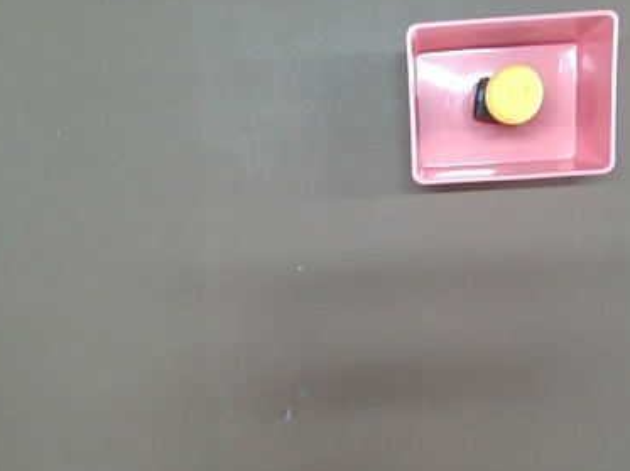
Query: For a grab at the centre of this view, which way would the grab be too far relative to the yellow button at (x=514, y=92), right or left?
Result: Left
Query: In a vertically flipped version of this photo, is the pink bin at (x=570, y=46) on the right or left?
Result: Right
